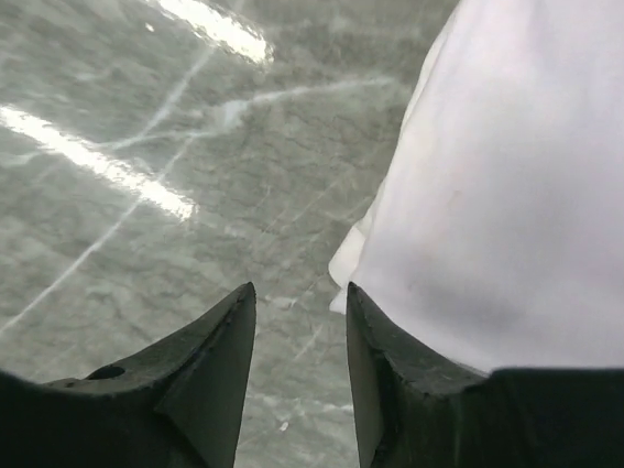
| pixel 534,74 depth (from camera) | 16.7 centimetres |
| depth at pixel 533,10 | 16.1 centimetres |
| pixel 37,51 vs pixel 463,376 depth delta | 14.1 centimetres |
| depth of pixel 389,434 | 6.3 centimetres |
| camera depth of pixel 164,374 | 7.3 centimetres |
